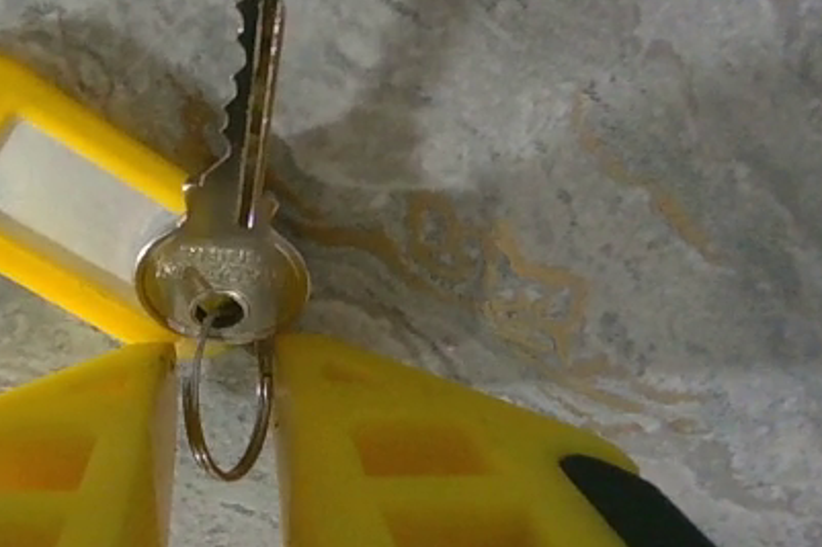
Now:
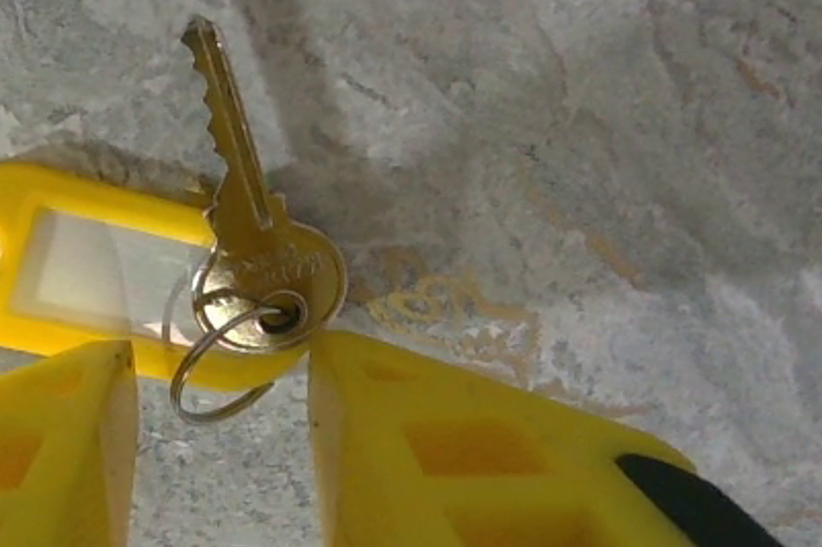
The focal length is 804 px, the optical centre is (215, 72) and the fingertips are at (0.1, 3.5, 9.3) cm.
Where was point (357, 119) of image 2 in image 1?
[382, 38]
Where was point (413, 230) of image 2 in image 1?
[442, 173]
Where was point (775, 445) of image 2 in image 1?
out of view
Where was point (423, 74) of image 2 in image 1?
out of view
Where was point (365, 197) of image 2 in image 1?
[388, 131]
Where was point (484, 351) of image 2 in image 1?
[518, 317]
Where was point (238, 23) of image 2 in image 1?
out of view
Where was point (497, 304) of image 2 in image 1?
[536, 265]
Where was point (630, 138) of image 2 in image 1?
[715, 80]
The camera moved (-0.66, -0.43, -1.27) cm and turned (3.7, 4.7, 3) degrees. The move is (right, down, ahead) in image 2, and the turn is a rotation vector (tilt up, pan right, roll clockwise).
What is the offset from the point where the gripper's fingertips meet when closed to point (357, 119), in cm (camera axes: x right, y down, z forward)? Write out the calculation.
Same point in image 1: (382, 38)
Lens distortion: small
With the camera's turn undone = (382, 38) rotated by (-3.7, -4.7, -3) degrees = (313, 83)
Parallax in x = 313 - 357 = -44 px
Pixels from centre = 313 - 215 = 98 px
Depth = (focal length · move right - pixels from centre · move ahead) / parallax = (804 · (-0.66) - 98 · (-1.27)) / (-44) = (-530.64 - (-124.46)) / (-44) = -406.18 / (-44) = 9.2 cm
Right of the camera = (x - centre x) · depth / focal length = (357 - 215) · 9.2 / 804 = 1.6 cm
Down from the camera = (y - centre y) · depth / focal length = (119 - 72) · 9.2 / 804 = 0.5 cm
Offset = (right, down, depth) - fingertips = (1.6, 0.5, 9.2) - (0.1, 3.5, 9.3) = (1.5, -3.0, -0.1) cm
Between the fingers? no
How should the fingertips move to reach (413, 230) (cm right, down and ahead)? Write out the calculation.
Same point in image 1: (442, 173)
Lens distortion: small
With the camera's turn undone = (442, 173) rotated by (-3.7, -4.7, -3) degrees = (380, 213)
Parallax in x = 380 - 413 = -33 px
Pixels from centre = 380 - 215 = 165 px
Depth = (focal length · move right - pixels from centre · move ahead) / parallax = (804 · (-0.66) - 165 · (-1.27)) / (-33) = (-530.64 - (-209.55)) / (-33) = -321.09 / (-33) = 9.7 cm
Right of the camera = (x - centre x) · depth / focal length = (413 - 215) · 9.7 / 804 = 2.4 cm
Down from the camera = (y - centre y) · depth / focal length = (230 - 72) · 9.7 / 804 = 1.9 cm
Offset = (right, down, depth) - fingertips = (2.4, 1.9, 9.7) - (0.1, 3.5, 9.3) = (2.3, -1.6, 0.4) cm
Between the fingers? maybe
